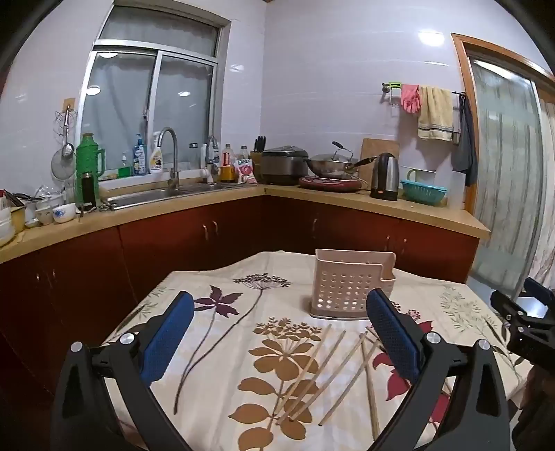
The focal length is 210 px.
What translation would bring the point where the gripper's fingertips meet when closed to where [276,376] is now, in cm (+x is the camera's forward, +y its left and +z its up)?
(16.9, 0.3, -20.6)

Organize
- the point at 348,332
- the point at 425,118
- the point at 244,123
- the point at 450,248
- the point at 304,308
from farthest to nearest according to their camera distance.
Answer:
1. the point at 244,123
2. the point at 425,118
3. the point at 450,248
4. the point at 304,308
5. the point at 348,332

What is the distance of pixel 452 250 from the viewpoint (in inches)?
25.45

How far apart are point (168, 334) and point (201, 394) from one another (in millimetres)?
277

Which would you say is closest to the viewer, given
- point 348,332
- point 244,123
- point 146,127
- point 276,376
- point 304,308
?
point 276,376

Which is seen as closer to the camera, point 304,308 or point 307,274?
point 304,308

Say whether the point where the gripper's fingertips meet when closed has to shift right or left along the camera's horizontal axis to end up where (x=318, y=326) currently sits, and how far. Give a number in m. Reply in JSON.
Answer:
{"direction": "right", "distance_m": 0.087}

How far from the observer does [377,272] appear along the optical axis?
1.300ft

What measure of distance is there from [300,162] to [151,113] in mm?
1077

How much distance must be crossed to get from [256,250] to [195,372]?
93.5 cm

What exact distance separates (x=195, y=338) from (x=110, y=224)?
496mm

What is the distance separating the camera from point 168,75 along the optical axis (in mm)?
1139

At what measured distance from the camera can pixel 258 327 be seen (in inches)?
16.42

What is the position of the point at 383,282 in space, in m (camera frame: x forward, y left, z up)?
(0.406, -0.222, -0.105)

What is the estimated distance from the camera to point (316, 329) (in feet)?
1.362

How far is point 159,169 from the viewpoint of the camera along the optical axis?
119.3cm

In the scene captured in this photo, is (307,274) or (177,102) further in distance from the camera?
(177,102)

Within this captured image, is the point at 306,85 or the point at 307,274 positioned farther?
the point at 306,85

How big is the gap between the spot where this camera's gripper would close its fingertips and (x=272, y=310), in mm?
374

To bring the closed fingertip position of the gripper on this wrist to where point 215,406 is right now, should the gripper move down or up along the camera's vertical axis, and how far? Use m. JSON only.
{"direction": "down", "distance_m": 0.226}

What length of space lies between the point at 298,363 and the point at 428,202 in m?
1.037

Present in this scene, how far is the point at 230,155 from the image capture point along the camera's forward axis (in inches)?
53.83

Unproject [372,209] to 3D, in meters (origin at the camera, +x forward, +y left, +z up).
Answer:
(0.822, -0.388, 0.100)

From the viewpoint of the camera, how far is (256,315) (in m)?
0.454

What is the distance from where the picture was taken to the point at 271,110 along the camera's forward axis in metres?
1.649

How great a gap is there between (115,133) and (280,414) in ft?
5.370

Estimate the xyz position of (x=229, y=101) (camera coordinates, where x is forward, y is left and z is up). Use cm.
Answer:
(143.5, 39.6, 106.2)
